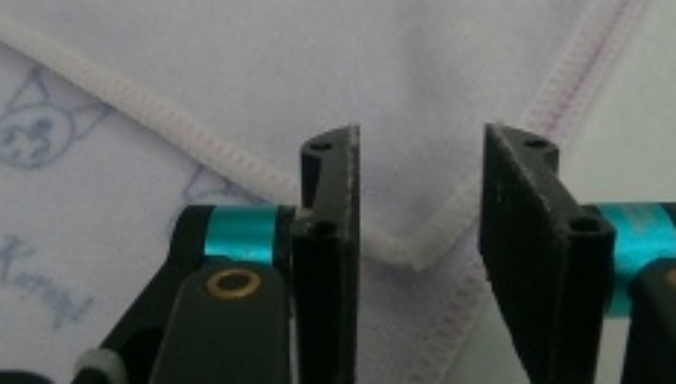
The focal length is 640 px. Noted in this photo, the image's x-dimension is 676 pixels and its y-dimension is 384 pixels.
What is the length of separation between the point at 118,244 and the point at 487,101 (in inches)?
3.29

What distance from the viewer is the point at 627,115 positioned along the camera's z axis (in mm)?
131

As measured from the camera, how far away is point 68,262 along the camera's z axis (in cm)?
13.2

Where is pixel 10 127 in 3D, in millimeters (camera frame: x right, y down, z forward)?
(-77, -15, 151)

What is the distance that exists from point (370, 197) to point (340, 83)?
0.036 metres

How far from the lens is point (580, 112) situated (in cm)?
13.3

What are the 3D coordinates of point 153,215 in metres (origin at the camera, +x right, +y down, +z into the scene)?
(-0.038, 0.005, 0.133)

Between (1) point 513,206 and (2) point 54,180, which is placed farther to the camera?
(2) point 54,180

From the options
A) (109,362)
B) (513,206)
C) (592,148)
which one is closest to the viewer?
(109,362)

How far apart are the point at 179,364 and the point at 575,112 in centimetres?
10.4

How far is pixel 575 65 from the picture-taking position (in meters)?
0.139

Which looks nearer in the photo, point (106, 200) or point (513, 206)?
point (513, 206)

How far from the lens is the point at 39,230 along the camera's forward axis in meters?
0.137

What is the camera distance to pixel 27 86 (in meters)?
0.157

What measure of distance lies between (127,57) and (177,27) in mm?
14

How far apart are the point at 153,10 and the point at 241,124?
0.162 feet

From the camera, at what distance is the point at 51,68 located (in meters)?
0.159

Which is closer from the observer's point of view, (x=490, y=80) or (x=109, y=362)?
(x=109, y=362)

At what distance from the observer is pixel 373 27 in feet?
0.499

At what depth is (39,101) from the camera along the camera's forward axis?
0.506 ft

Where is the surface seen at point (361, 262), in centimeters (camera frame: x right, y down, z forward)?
(0.4, 1.3, 11.7)

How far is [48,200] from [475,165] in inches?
3.60

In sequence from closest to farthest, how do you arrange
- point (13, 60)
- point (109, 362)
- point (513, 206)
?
point (109, 362), point (513, 206), point (13, 60)
